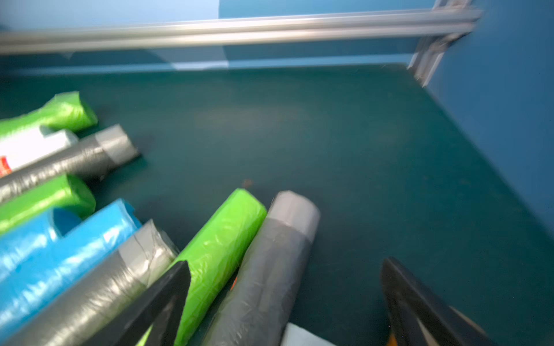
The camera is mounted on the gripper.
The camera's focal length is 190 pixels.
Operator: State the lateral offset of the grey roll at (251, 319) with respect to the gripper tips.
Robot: 21 mm to the left.
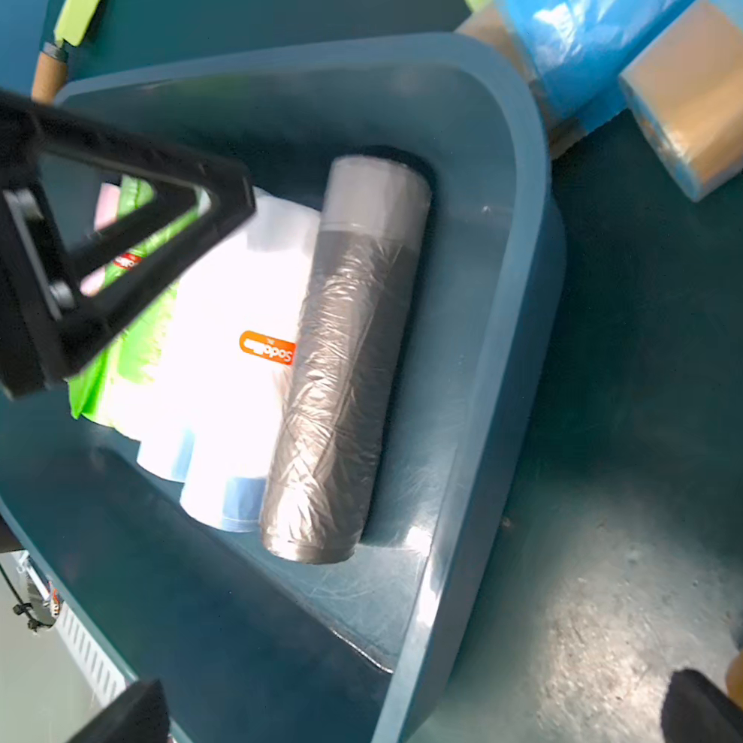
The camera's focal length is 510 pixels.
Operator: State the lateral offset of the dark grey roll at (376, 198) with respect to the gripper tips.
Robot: 12 mm to the left.
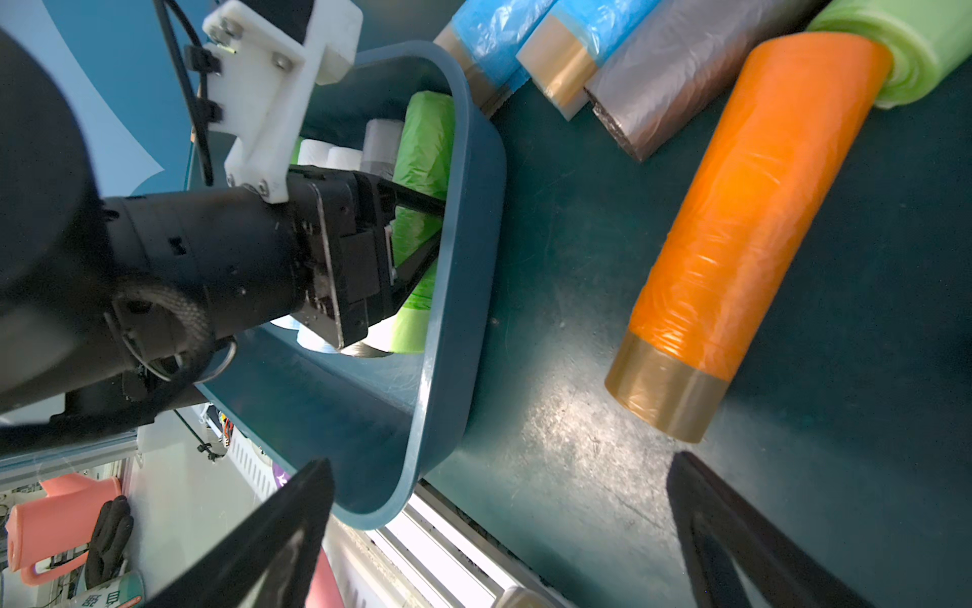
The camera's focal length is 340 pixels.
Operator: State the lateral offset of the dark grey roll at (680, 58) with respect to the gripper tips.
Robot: 76 mm to the right.
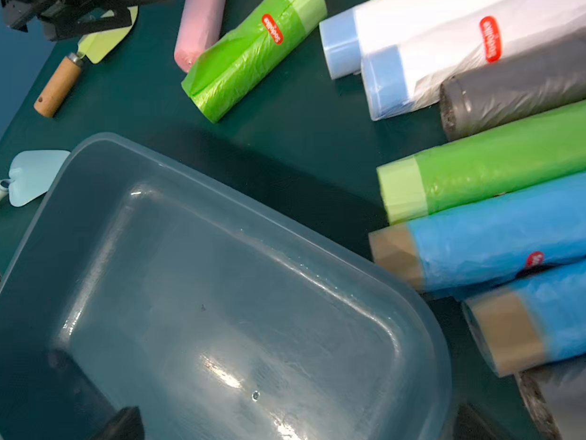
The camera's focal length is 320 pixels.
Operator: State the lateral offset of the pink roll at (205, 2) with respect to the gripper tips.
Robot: 89 mm to the left.
